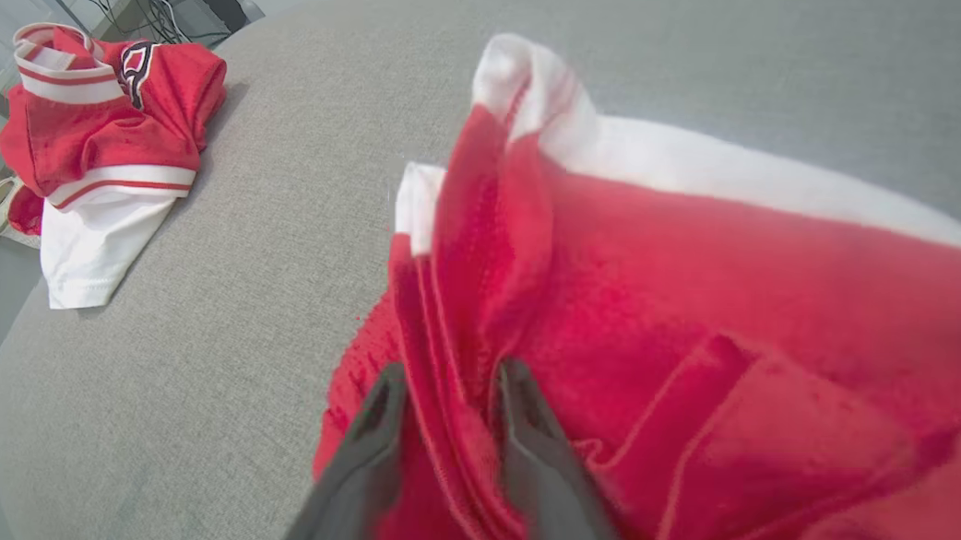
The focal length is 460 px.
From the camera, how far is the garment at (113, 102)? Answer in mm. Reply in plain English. Along the camera's viewing axis, the garment at (113, 102) is 260 mm out.
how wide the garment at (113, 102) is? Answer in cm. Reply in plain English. A gripper closing on the garment at (113, 102) needs an opening of about 11.2 cm.
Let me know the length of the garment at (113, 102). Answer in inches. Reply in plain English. Based on the photo, the length of the garment at (113, 102) is estimated at 6.9 in.
